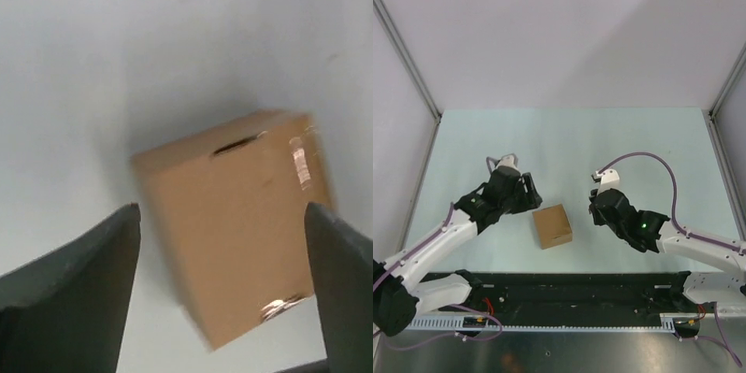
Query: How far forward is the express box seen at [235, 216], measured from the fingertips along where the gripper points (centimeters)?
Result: 4.3 cm
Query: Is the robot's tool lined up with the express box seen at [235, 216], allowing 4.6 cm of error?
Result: no
